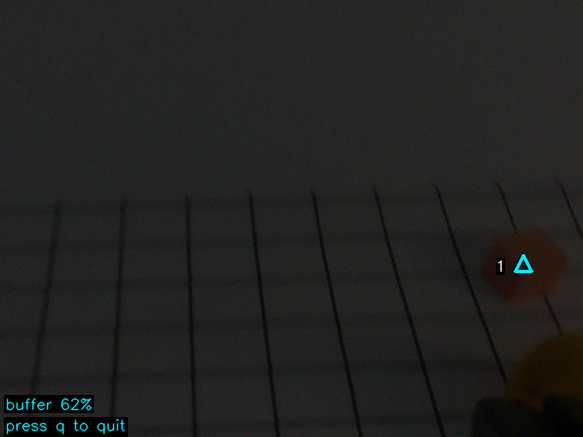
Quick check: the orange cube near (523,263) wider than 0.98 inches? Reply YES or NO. YES
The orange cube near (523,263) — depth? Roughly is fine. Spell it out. twenty-two inches
